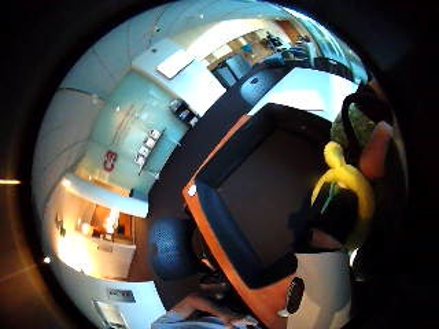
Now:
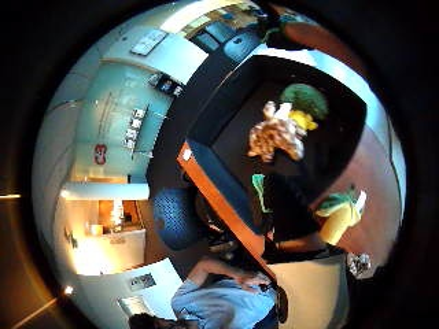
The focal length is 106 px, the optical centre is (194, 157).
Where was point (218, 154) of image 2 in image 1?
[225, 196]
